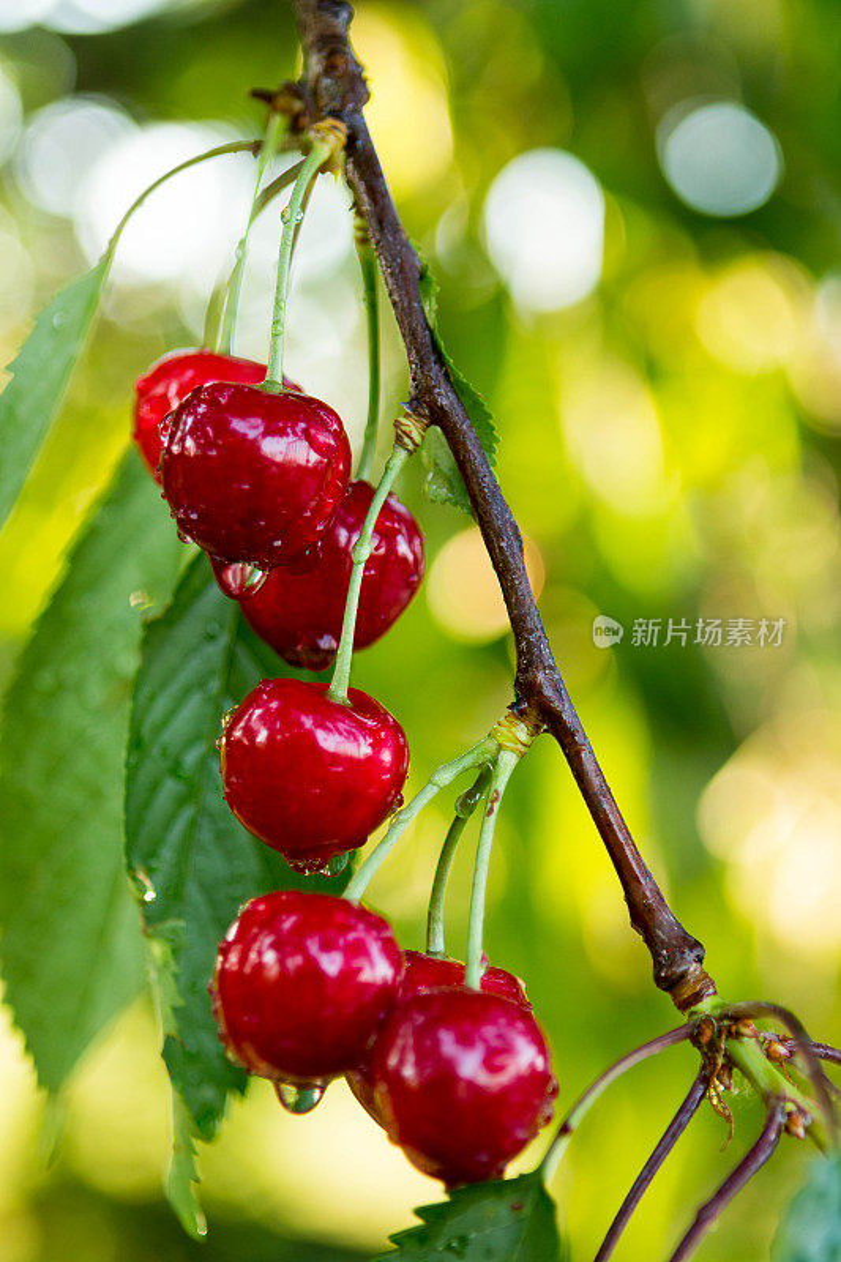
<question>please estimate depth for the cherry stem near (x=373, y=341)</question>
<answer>25.1 cm</answer>
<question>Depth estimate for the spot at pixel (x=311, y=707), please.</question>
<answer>20.9 cm</answer>
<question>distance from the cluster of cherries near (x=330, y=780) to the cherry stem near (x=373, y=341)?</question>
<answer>7.2 cm</answer>
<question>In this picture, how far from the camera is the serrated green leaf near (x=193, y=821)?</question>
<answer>25.3 cm</answer>
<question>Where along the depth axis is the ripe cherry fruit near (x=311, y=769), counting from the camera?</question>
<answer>20.7 cm</answer>
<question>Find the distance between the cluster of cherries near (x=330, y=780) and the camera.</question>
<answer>20.7 cm</answer>
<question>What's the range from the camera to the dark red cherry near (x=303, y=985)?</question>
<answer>19.1 cm</answer>
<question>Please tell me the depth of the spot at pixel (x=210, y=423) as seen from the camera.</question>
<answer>21.1 cm</answer>
